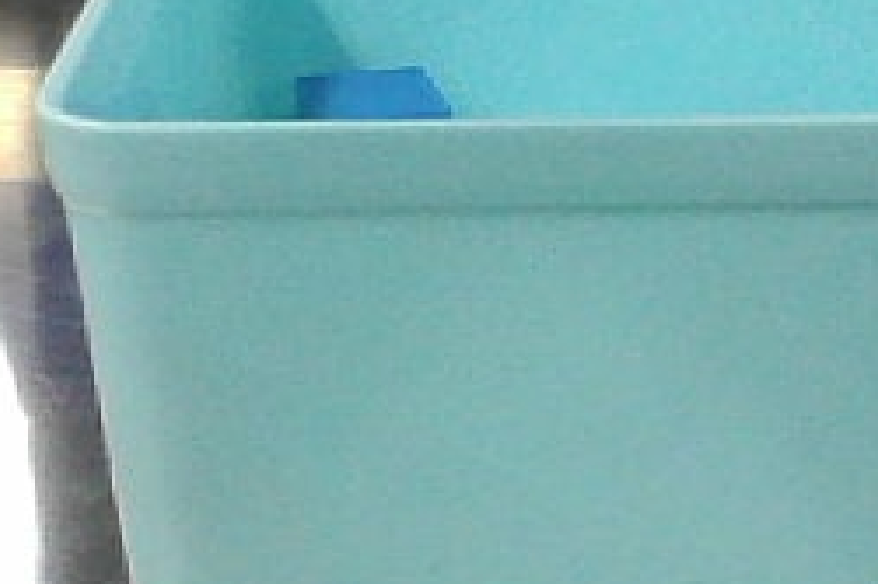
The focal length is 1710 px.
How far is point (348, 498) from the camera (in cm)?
27.6
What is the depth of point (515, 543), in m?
0.280
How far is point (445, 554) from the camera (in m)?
0.281
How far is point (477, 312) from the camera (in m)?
0.262
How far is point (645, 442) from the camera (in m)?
0.273
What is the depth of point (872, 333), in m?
0.265
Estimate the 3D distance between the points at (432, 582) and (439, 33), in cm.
23.1
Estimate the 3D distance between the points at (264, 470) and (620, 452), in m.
0.057
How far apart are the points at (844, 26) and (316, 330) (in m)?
0.266
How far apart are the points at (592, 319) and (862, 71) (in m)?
0.249
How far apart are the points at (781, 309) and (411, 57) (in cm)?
23.8
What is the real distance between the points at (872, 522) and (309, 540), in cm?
9.2
